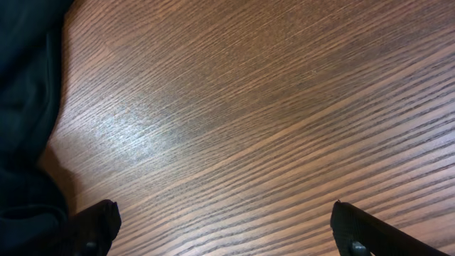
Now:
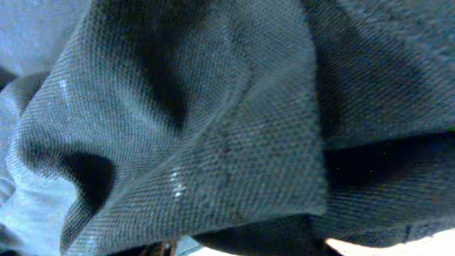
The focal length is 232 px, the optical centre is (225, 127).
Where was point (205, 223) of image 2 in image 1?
moved
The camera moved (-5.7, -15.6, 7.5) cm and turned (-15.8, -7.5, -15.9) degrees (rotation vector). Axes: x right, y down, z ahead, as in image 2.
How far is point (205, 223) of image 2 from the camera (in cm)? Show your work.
In image 1: it moved, so can't triangulate
Depth ~ 6.2 cm
